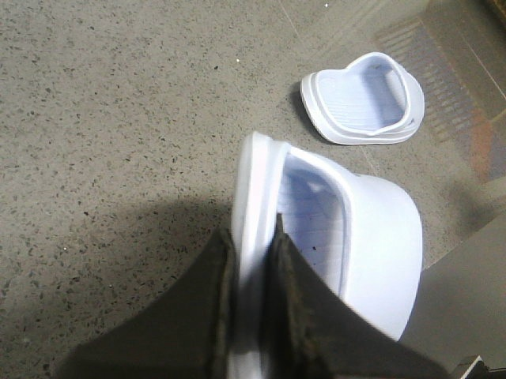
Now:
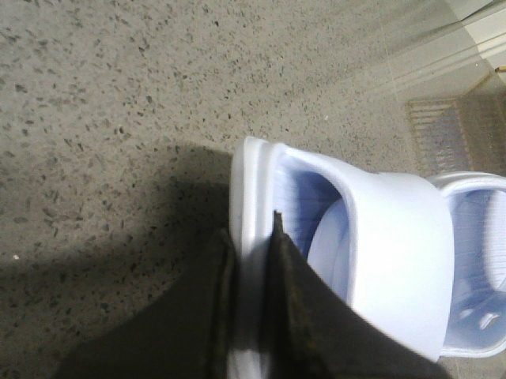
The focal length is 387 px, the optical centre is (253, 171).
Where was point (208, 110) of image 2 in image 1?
[98, 86]
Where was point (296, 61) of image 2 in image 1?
[175, 33]
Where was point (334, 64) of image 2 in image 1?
[217, 25]
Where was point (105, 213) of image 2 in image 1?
[33, 160]
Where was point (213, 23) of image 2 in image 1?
[89, 28]
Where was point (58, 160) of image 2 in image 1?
out of view
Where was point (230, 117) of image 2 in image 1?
[119, 86]
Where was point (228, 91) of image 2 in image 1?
[113, 70]
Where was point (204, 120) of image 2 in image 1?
[96, 93]
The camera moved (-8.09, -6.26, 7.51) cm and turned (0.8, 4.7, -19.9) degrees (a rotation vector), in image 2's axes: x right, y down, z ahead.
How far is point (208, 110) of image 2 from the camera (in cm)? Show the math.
Match in image 1: (98, 86)
Lens distortion: small
With the camera's turn undone = (98, 86) rotated by (-0.8, -4.7, 19.9) degrees = (100, 34)
Disparity in x = 100 - 208 = -108 px
Pixels from centre = 100 - 253 = -153 px
Depth = (focal length * move right - pixels from centre * move ahead) / disparity = (387 * (-8.09) - (-153) * 7.51) / (-108) = (-3130.83 - (-1149.03)) / (-108) = -1981.8 / (-108) = 18.3 cm
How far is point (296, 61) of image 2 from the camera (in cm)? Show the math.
Match in image 1: (175, 33)
Lens distortion: small
With the camera's turn undone = (175, 33) rotated by (-0.8, -4.7, 19.9) degrees = (194, 13)
Disparity in x = 194 - 296 = -102 px
Pixels from centre = 194 - 253 = -59 px
Depth = (focal length * move right - pixels from centre * move ahead) / disparity = (387 * (-8.09) - (-59) * 7.51) / (-102) = (-3130.83 - (-443.09)) / (-102) = -2687.74 / (-102) = 26.4 cm
